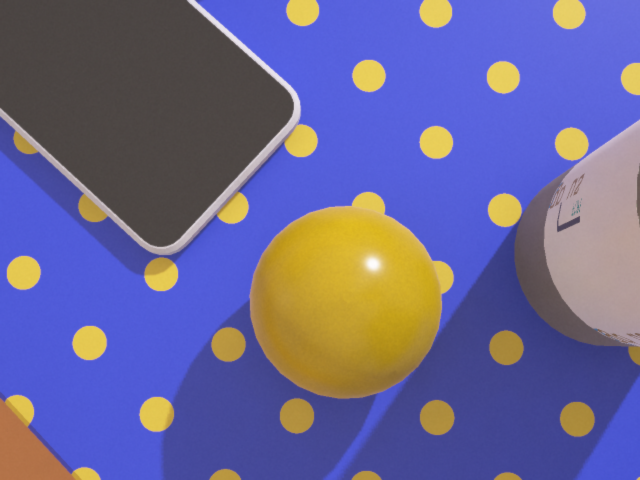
width of the ball? Answer: Around 54 millimetres, I'd say.
